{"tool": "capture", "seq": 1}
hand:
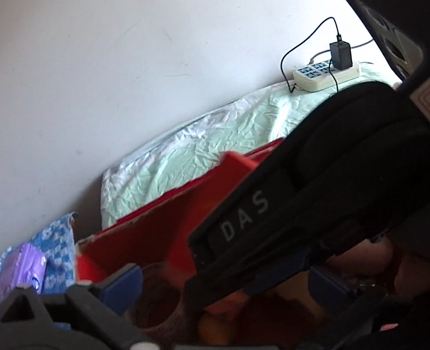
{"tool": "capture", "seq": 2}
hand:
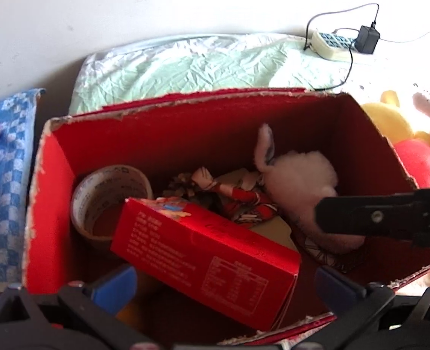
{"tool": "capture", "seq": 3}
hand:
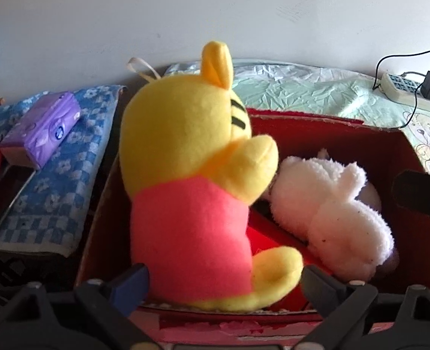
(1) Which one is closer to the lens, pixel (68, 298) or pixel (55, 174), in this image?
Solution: Pixel (68, 298).
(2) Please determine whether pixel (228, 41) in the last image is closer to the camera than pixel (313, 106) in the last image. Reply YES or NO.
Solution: NO.
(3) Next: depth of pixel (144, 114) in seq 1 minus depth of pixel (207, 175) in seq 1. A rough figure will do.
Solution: 35cm.
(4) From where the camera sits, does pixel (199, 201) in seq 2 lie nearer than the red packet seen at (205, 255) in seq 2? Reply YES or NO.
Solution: NO.
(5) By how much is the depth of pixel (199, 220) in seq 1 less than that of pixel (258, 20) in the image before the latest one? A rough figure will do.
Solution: 29cm.
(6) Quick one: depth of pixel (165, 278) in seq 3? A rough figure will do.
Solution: 14cm.
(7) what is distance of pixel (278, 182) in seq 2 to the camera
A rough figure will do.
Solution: 26cm.
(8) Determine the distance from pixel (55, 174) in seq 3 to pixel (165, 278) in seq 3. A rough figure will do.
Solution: 36cm.
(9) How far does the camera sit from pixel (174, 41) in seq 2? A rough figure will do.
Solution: 54cm.
